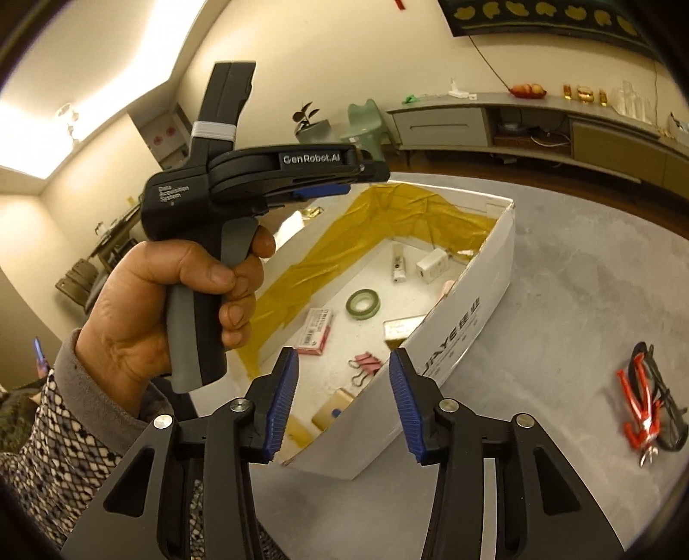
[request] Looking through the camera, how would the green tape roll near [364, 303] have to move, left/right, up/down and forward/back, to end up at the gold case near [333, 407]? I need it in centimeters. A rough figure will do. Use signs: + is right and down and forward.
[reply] -4, +9, -14
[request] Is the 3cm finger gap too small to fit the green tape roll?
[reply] yes
